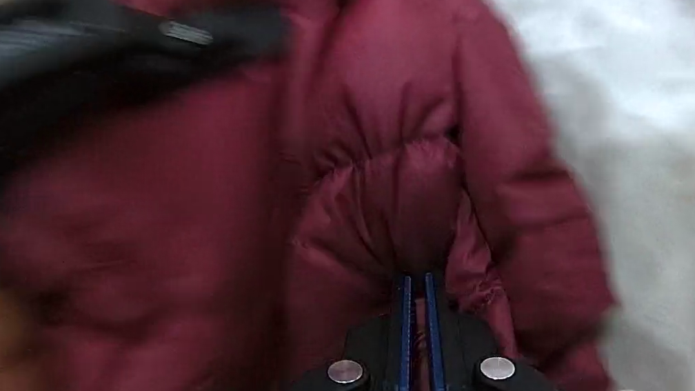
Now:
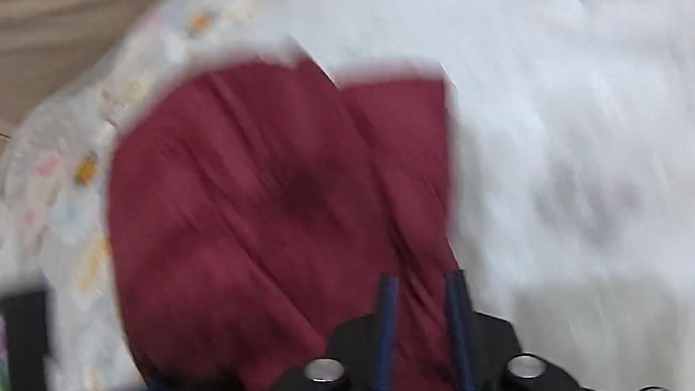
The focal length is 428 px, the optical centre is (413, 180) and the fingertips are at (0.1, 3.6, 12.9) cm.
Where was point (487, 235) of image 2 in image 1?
[606, 57]
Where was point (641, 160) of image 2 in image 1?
out of view
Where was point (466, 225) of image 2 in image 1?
[570, 49]
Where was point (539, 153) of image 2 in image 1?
out of view
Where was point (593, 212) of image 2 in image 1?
out of view
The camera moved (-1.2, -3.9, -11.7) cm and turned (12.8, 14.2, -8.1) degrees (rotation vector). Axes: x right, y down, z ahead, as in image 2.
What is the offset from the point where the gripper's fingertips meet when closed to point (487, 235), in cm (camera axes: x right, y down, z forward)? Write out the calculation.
Same point in image 1: (606, 57)
Lens distortion: too large to triangulate
Depth by eye ~ 26.8 cm
Right of the camera = (x - centre x) * depth / focal length = (487 - 413) * 26.8 / 428 = 4.6 cm
Down from the camera = (y - centre y) * depth / focal length = (235 - 180) * 26.8 / 428 = 3.4 cm
From the fingertips = (right, down, depth) - fingertips = (4.6, 3.4, 26.8) - (0.1, 3.6, 12.9) = (4.5, -0.2, 13.9) cm
If I closed now, would that point be between the fingertips? no
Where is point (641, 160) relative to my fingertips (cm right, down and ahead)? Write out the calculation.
Same point in image 1: out of view, so can't triangulate
Depth by eye ~ 24.9 cm
Right of the camera ~ 14.8 cm
Down from the camera ~ -1.3 cm
From the fingertips = (right, down, depth) - fingertips = (14.8, -1.3, 24.9) - (0.1, 3.6, 12.9) = (14.7, -4.9, 12.0) cm
If I closed now, would that point be between the fingertips? no
